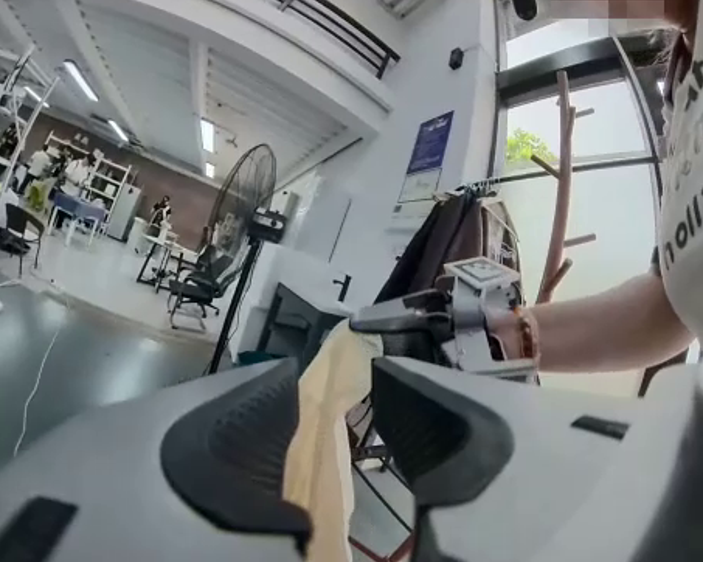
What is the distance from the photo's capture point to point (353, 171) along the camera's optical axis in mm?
2208

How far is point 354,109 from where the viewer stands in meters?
1.804

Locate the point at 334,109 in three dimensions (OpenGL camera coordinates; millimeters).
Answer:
(-141, 1577, -1815)

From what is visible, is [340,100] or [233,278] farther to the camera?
[233,278]

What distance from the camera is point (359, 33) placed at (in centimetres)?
181.8

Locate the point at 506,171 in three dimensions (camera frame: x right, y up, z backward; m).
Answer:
(1.010, 0.668, -1.261)

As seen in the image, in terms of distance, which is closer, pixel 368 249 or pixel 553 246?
pixel 553 246

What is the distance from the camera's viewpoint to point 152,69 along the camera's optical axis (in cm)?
168.9

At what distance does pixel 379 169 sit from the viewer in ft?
5.871

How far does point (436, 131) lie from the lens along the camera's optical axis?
4.347ft

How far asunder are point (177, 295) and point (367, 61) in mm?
3411

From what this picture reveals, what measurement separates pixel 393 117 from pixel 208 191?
15.291 feet

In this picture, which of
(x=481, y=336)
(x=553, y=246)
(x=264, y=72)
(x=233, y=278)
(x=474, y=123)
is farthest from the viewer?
(x=233, y=278)

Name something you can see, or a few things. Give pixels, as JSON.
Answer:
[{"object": "pale yellow cloth garment", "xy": [318, 475]}]

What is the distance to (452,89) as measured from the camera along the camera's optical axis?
1.278 meters

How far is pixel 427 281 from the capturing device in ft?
2.331

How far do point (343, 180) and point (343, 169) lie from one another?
0.172 metres

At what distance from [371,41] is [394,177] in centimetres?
205.4
